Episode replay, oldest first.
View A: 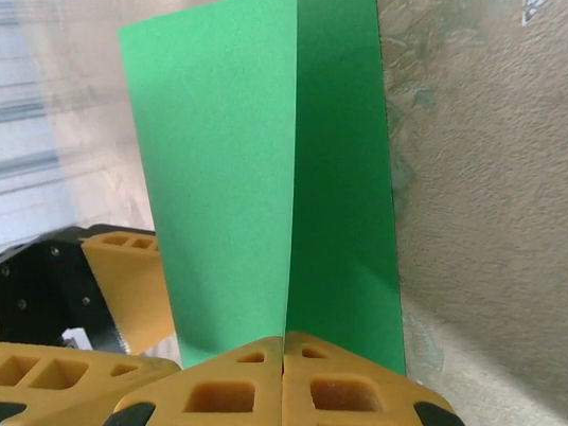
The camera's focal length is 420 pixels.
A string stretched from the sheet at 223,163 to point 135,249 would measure 0.087 meters.
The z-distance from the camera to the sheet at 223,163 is 0.112 meters.
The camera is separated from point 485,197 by 0.076 meters.
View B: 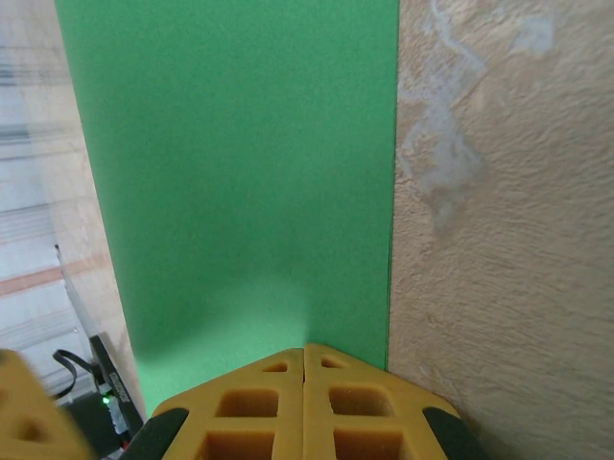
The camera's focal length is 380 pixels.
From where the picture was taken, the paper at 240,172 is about 0.090 meters away.
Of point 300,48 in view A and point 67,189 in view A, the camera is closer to point 300,48 in view A.
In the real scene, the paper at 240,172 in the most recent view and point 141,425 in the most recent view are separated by 0.361 meters, point to point.
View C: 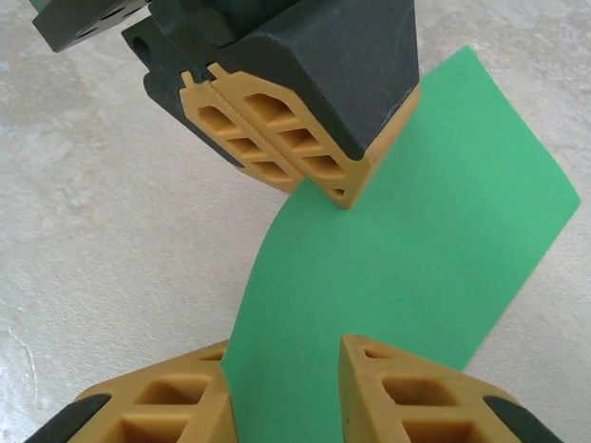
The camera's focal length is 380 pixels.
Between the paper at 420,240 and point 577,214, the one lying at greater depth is point 577,214.
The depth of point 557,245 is 0.177 meters.
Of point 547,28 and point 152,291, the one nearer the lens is point 152,291.
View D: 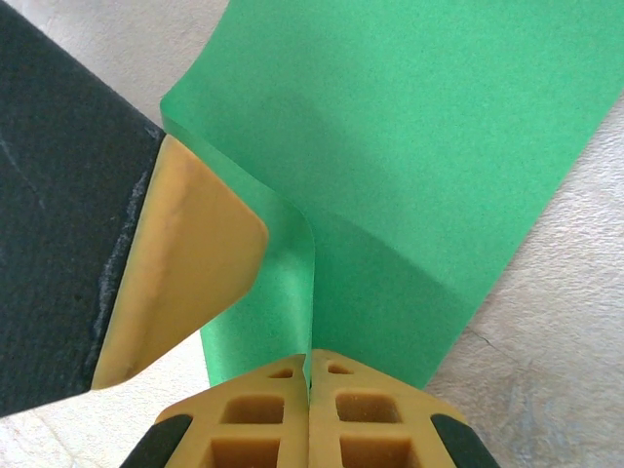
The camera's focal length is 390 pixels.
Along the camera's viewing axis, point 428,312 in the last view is 0.086 meters out.
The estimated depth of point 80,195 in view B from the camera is 0.294 meters.
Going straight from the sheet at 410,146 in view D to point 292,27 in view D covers 0.047 meters.
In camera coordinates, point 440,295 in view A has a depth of 0.092 meters.
